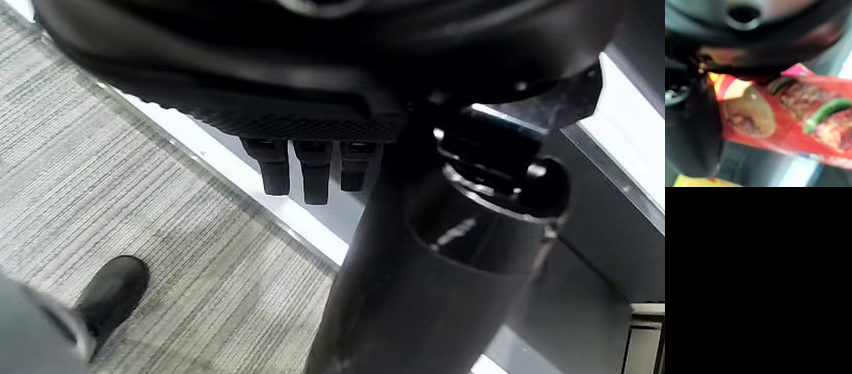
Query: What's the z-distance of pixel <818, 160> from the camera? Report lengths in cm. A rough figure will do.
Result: 8
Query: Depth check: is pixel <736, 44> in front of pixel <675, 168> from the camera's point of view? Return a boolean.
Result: true
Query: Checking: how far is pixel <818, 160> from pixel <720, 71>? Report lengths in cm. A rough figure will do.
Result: 9
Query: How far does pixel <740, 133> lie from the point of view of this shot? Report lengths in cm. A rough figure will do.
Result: 9
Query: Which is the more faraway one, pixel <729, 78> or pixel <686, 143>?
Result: pixel <729, 78>
